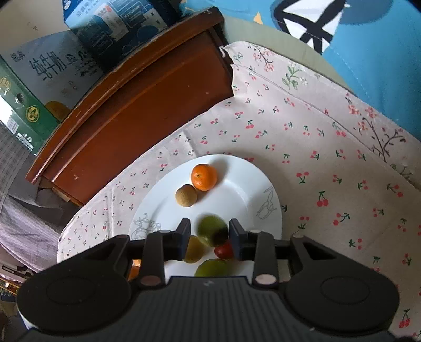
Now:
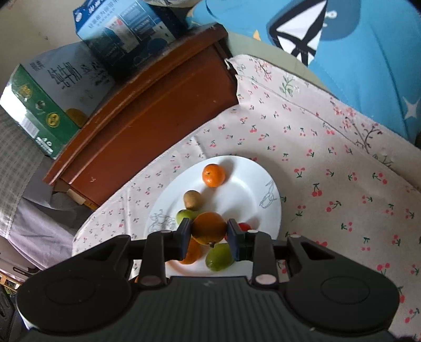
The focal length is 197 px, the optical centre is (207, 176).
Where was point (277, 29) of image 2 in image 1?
[285, 10]
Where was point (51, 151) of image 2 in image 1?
[32, 147]
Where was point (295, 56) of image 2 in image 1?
[305, 42]
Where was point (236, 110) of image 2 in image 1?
[230, 104]
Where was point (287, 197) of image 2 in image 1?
[288, 206]
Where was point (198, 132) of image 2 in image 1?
[188, 127]
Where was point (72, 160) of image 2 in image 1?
[53, 157]
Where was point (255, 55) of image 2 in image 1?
[254, 42]
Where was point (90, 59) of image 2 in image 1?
[77, 48]
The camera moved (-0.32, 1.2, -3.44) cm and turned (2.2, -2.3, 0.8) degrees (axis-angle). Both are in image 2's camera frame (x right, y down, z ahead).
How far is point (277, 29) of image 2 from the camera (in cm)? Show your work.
Match in image 1: (285, 10)
Lens distortion: too large to triangulate
Estimated depth: about 14.9 cm
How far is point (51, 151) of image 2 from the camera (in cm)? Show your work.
Match in image 1: (32, 147)
Lens distortion: too large to triangulate
Estimated depth: about 31.4 cm
